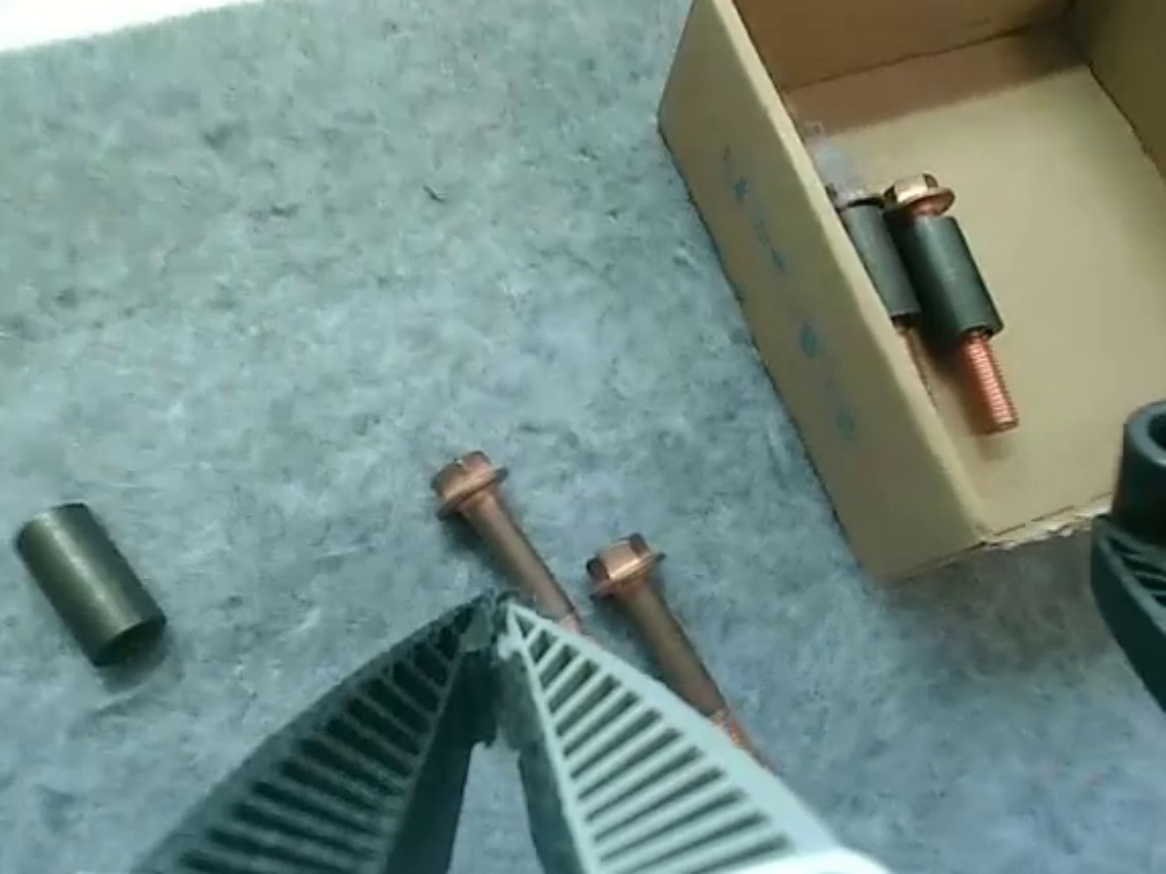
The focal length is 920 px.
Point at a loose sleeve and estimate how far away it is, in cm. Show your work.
Pixel: (90, 587)
Endpoints: (40, 514), (139, 656)
Span in the image = √((139 − 40)² + (656 − 514)²) = 173 px
True span ≈ 3.8 cm
Distance = focal length × true span ÷ span in the image = 920 × 3.8 ÷ 173 = 20.2 cm
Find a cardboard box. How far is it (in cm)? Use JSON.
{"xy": [802, 345], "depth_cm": 22.9}
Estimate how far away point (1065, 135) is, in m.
0.286
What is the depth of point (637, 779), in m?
0.092
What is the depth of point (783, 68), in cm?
27.1
